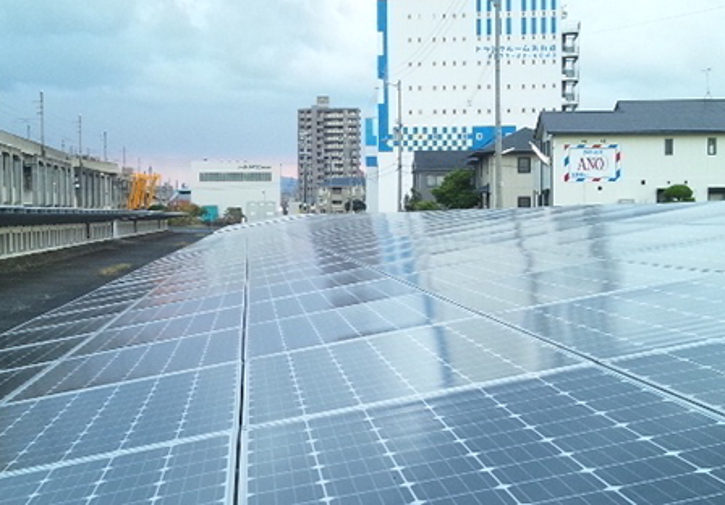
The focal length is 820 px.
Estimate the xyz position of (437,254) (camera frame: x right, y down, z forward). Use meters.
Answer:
(1.46, 0.05, 16.04)

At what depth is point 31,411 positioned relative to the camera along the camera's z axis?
23.2 feet

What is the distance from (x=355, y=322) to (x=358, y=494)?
16.5 ft

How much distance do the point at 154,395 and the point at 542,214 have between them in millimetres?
20464

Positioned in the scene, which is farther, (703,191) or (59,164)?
(59,164)

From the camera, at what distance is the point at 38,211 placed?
3968 centimetres

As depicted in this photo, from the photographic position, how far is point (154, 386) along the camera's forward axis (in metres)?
7.35

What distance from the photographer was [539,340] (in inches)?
263

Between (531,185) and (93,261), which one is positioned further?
(531,185)

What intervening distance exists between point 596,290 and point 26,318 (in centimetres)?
2088

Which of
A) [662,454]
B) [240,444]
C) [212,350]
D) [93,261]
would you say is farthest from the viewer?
[93,261]

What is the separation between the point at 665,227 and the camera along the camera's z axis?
613 inches

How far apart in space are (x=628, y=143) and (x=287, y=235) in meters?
36.4

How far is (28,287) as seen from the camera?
3488 cm

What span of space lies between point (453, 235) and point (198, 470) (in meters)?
16.8

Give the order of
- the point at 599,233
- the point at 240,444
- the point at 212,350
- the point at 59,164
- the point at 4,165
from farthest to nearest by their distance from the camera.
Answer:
the point at 59,164
the point at 4,165
the point at 599,233
the point at 212,350
the point at 240,444

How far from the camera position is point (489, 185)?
68.3 meters

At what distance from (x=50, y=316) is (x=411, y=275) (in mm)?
7444

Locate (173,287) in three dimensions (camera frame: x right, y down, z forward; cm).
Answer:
(-403, 74, 1737)

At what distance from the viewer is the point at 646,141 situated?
60.7m

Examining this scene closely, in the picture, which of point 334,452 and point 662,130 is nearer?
point 334,452

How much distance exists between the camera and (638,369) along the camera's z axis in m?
5.42

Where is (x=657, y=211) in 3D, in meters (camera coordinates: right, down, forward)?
(7.34, -1.02, 20.75)
